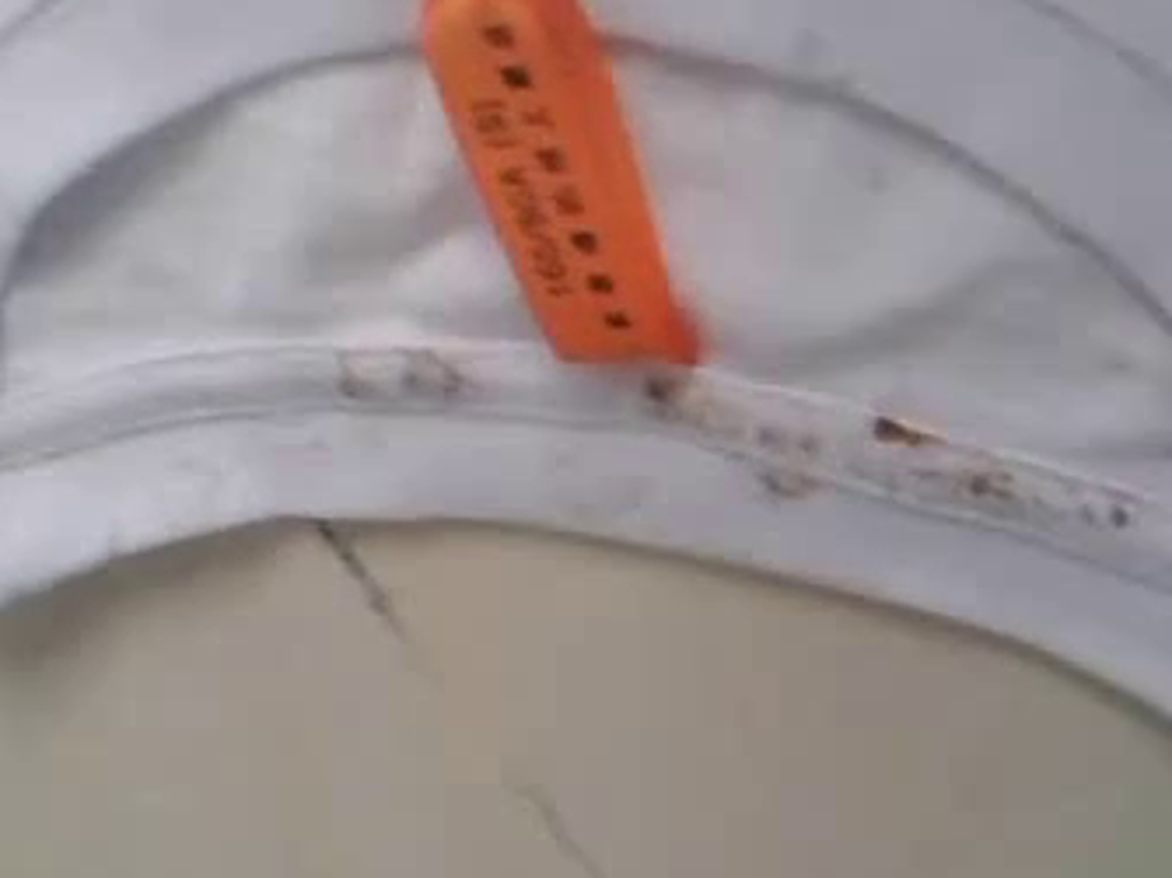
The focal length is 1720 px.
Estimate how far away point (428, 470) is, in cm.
22.1
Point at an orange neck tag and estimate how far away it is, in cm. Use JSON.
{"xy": [530, 92], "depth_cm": 18.4}
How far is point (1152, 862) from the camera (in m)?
0.21
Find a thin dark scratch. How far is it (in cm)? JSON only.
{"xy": [537, 802], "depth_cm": 23.9}
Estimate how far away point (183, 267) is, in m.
0.22
